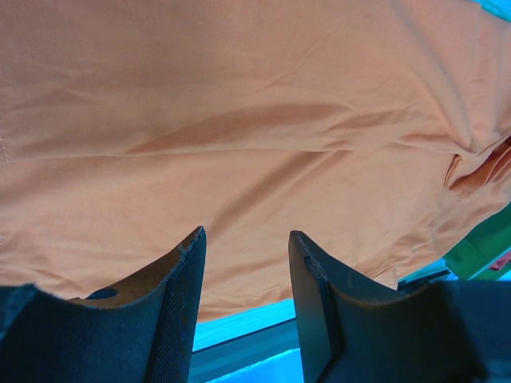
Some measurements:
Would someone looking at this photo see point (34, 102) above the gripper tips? Yes.
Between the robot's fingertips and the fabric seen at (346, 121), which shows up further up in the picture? The fabric seen at (346, 121) is further up in the picture.
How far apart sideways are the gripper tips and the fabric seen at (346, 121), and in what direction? About 6.8 centimeters to the right.
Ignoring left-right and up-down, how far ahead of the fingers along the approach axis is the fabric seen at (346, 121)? That'd be 9.7 centimeters.
